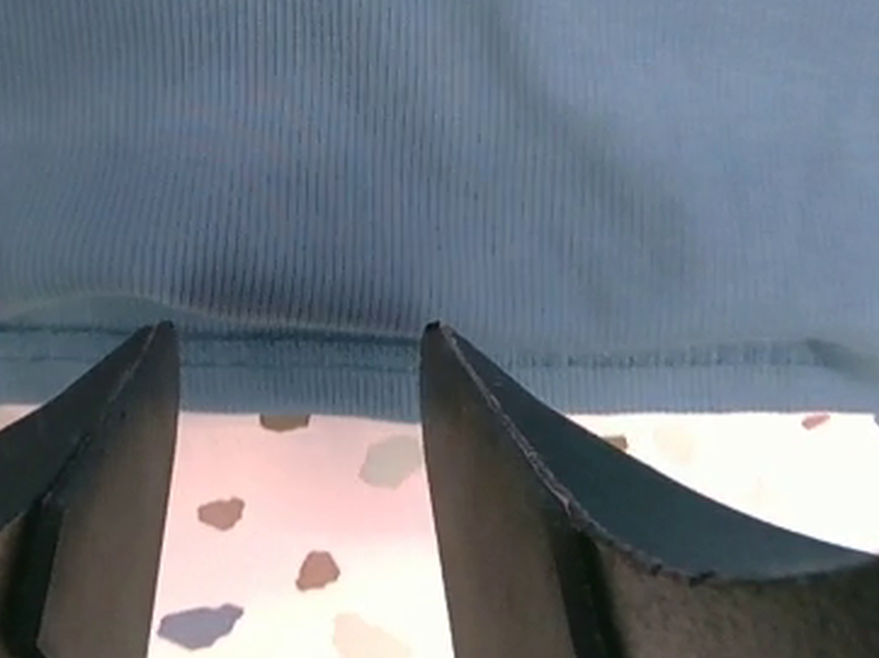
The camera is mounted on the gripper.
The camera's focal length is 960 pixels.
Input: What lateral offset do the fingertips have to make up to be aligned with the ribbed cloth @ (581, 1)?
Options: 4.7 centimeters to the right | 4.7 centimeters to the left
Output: 4.7 centimeters to the right
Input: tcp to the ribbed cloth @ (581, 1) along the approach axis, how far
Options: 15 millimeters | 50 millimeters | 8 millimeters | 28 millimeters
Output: 50 millimeters
